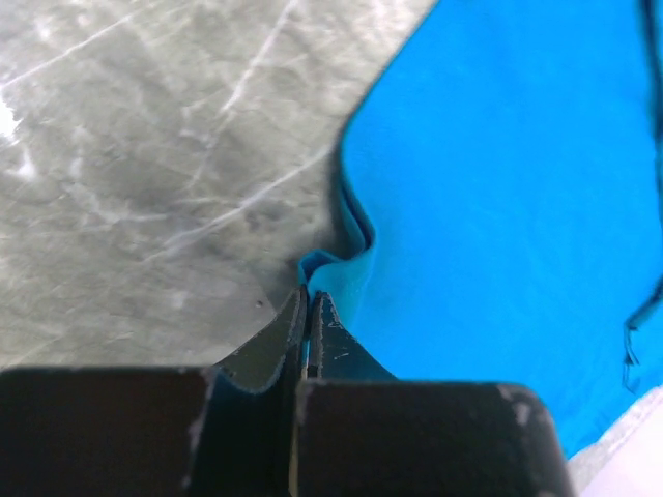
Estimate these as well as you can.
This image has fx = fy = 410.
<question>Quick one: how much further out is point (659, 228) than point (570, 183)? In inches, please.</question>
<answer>3.5</answer>
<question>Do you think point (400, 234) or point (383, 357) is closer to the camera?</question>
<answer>point (400, 234)</answer>
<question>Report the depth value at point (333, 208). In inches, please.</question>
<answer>6.6</answer>
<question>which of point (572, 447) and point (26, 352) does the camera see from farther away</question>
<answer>point (572, 447)</answer>
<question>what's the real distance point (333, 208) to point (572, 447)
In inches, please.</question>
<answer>19.6</answer>
